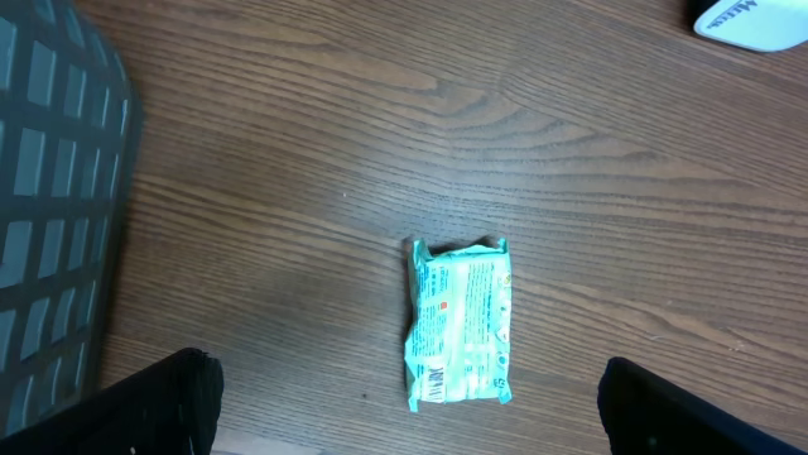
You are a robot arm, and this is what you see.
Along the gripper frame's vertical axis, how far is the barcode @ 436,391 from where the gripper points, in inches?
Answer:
Down: 6.3 in.
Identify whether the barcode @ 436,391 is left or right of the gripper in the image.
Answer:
Right.
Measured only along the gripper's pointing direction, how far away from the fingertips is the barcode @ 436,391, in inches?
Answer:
Around 5.5 in.
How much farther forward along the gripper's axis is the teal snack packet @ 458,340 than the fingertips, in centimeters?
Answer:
Around 15.2 cm.
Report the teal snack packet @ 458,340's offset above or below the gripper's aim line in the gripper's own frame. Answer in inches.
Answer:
Down: 4.8 in.
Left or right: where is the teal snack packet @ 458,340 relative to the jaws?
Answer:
Right.
